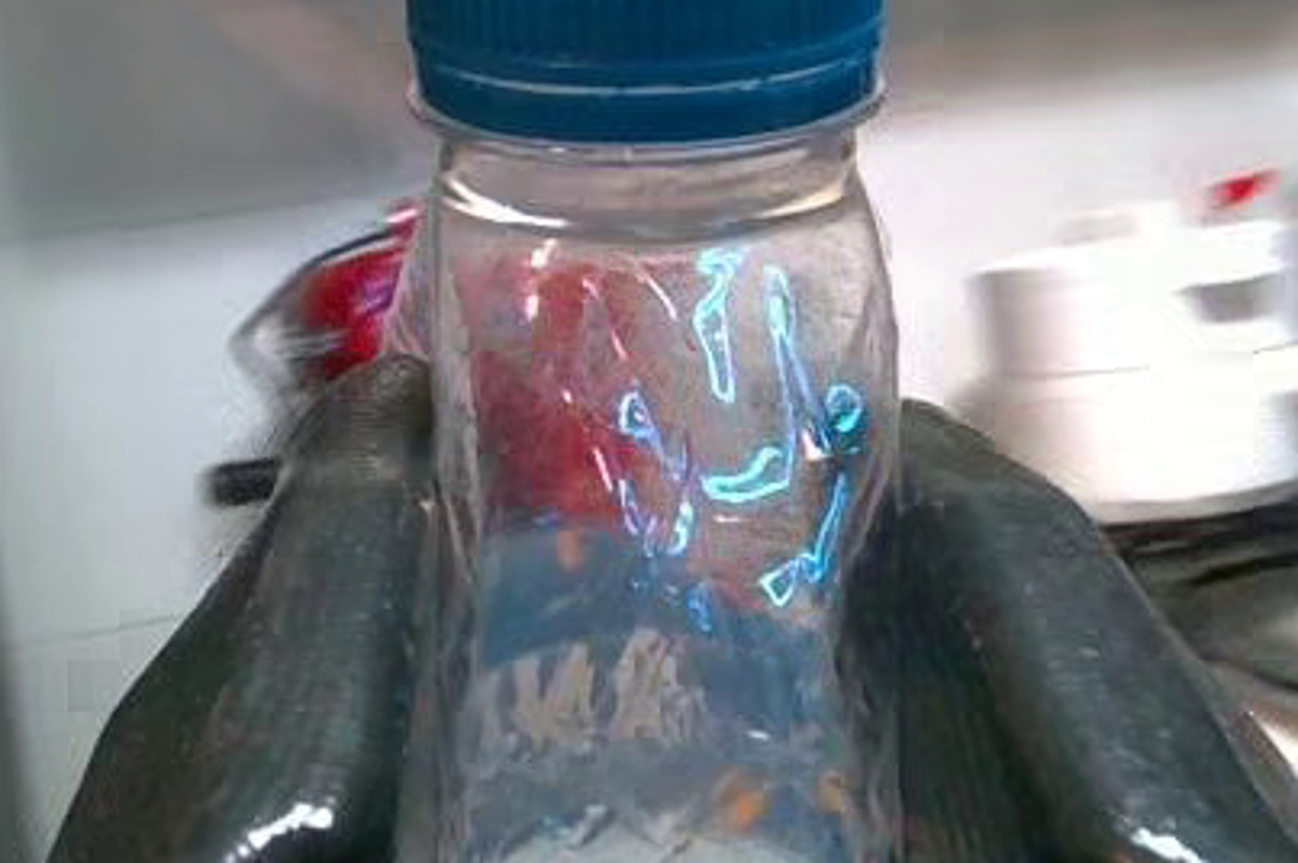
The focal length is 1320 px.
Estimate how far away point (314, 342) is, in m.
0.731
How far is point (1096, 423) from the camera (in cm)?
81.8
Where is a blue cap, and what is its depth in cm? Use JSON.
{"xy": [649, 1], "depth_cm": 6.6}
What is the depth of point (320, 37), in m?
0.912
